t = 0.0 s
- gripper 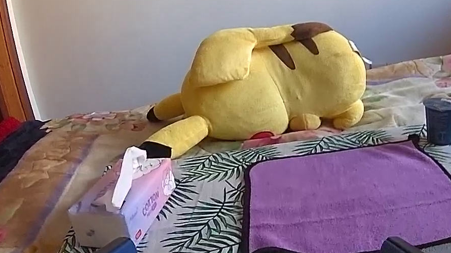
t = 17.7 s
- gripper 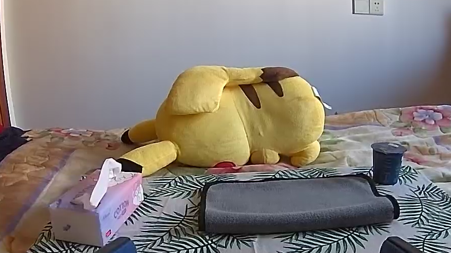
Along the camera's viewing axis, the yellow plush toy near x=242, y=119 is 0.81 meters out.
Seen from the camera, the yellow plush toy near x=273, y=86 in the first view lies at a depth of 0.72 meters.
